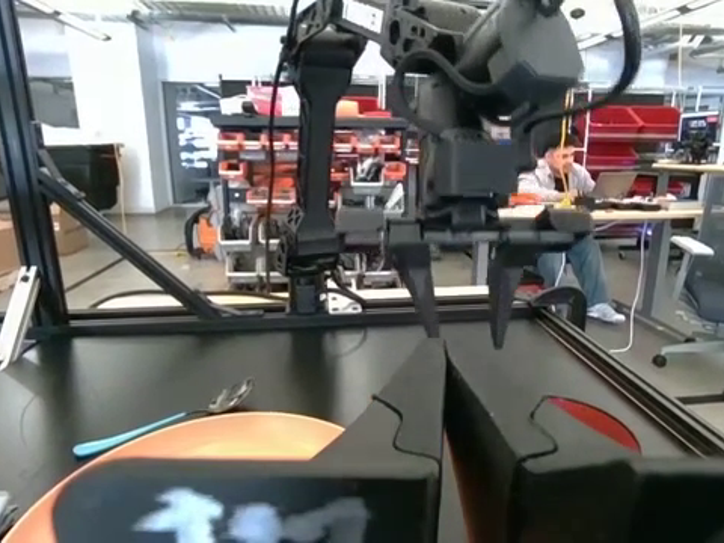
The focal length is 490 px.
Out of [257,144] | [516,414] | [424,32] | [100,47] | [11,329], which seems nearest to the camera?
[516,414]

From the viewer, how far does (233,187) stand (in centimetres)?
234.6

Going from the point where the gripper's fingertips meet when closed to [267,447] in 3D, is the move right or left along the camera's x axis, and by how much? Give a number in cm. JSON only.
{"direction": "left", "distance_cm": 9.8}

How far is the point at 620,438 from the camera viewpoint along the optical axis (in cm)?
34.5

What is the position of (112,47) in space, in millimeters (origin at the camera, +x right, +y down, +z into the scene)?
(-2360, -2127, 4731)

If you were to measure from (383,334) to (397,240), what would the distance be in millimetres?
388

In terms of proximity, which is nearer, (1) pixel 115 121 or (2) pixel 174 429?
(2) pixel 174 429

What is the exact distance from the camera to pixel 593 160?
3513 millimetres

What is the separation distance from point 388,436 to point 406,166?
7.758 feet

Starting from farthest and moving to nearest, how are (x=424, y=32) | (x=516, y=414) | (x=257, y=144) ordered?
(x=257, y=144)
(x=424, y=32)
(x=516, y=414)

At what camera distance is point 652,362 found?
2277 millimetres

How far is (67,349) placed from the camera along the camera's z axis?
0.673 meters

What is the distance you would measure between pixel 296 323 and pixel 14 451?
0.366 meters

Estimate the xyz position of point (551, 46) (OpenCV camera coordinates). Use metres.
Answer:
(0.122, -0.145, 0.303)

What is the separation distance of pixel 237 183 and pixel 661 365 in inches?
87.40

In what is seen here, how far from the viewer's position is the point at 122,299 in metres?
0.853

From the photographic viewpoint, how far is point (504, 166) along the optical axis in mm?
304

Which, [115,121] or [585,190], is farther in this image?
[115,121]

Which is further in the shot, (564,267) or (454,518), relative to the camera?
(564,267)

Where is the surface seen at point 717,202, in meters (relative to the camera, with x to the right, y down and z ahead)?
(1.551, -0.300, 2.002)

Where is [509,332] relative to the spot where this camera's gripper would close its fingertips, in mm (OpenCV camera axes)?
(203, 73, 605)

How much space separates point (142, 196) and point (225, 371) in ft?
16.272

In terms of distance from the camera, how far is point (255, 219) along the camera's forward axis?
232.8cm

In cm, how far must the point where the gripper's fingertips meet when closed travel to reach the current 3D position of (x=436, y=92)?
30.0

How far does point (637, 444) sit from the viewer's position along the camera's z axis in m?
0.342

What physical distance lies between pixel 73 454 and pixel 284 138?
1865 millimetres

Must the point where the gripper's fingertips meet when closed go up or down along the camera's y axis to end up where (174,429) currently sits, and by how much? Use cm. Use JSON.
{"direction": "down", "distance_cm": 11.5}
